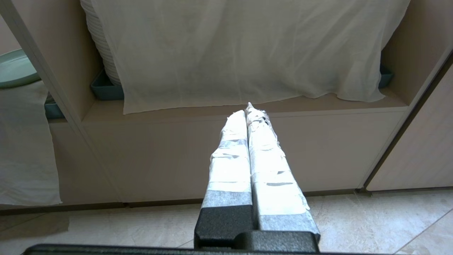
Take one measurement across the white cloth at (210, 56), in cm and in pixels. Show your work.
Actual span ~ 63.7 cm
Edges: (113, 56), (379, 56)
Span in the image = 379 - 113 = 266 px
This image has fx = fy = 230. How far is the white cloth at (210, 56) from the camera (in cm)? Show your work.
Depth = focal length * actual span / span in the image = 230 * 63.7 / 266 = 55.1 cm
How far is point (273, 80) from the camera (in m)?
0.584
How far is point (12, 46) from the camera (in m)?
0.748
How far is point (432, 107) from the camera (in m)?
0.569
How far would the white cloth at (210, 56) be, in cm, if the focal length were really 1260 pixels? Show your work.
Depth = focal length * actual span / span in the image = 1260 * 63.7 / 266 = 301.7 cm
